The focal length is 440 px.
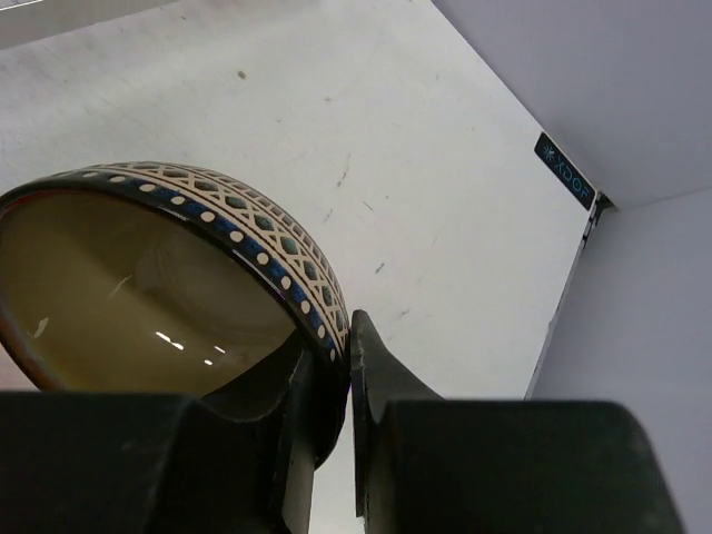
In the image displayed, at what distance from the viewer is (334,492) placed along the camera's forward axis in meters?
0.331

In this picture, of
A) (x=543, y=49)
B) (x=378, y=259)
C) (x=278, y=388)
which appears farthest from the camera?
(x=543, y=49)

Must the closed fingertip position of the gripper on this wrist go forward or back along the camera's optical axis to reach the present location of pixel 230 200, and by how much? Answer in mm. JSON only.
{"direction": "back", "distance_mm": 47}

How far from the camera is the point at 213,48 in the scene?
1.087 ft

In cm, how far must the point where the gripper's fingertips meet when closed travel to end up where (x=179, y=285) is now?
6.2

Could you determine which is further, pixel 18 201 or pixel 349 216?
pixel 349 216

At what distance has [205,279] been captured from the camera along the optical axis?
0.528ft

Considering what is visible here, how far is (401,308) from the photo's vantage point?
381mm

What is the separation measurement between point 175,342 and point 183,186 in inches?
3.36

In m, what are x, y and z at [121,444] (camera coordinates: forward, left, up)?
(0.032, 0.018, -0.013)

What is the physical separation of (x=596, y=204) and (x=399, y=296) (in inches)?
13.16

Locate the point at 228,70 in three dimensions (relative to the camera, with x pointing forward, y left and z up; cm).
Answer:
(33.5, 9.9, 15.7)

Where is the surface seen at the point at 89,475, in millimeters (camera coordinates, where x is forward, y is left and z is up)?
(31, 19, -15)

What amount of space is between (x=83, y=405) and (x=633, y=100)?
531mm

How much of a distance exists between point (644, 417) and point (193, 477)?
17.65 inches

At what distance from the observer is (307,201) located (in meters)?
0.352

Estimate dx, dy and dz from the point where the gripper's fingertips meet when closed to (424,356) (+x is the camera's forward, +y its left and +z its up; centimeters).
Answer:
(23.6, -6.6, -5.7)

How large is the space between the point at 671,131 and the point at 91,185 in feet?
1.726

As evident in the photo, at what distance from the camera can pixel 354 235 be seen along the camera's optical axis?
0.368 meters

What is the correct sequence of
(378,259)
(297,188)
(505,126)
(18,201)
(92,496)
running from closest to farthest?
(92,496) → (18,201) → (297,188) → (378,259) → (505,126)

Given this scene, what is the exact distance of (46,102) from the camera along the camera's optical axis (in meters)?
0.276

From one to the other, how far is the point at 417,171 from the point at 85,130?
26.7cm

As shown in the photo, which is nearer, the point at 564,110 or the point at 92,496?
the point at 92,496

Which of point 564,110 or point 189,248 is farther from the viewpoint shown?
point 564,110

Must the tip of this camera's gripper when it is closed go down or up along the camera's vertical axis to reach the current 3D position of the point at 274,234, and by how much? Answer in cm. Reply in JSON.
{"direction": "up", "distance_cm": 2.6}

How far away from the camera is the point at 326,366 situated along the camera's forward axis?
10.6 centimetres

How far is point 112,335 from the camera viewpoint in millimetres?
155
